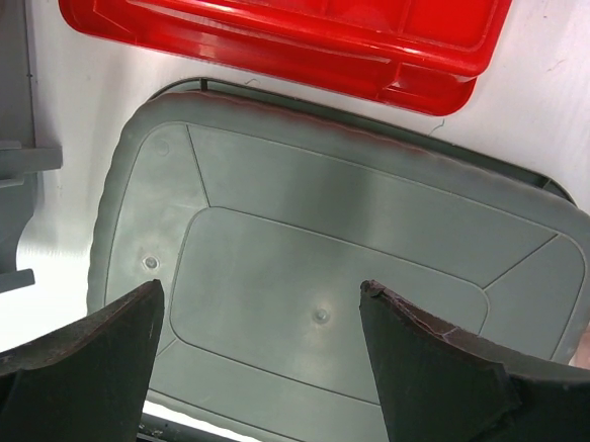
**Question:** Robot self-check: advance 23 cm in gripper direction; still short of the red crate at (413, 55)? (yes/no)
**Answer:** No

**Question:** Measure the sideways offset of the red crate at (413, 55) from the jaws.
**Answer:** Right: 78 mm

